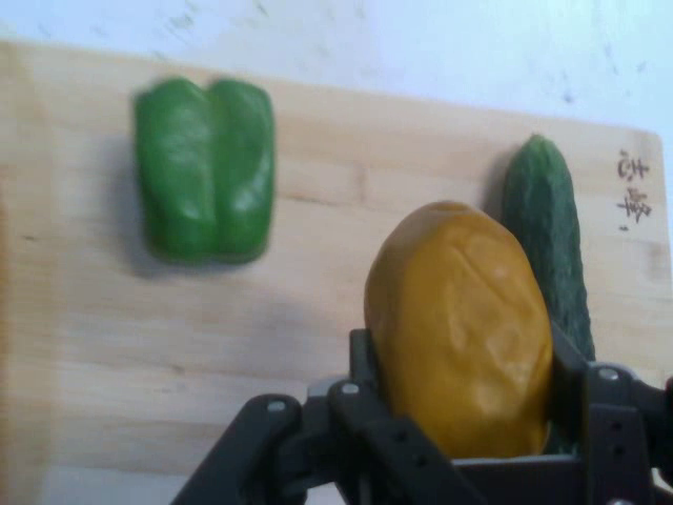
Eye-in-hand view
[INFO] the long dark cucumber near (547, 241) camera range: 12.5 inches
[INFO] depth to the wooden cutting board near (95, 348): 12.2 inches
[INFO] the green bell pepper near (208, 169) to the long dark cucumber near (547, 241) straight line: 6.6 inches
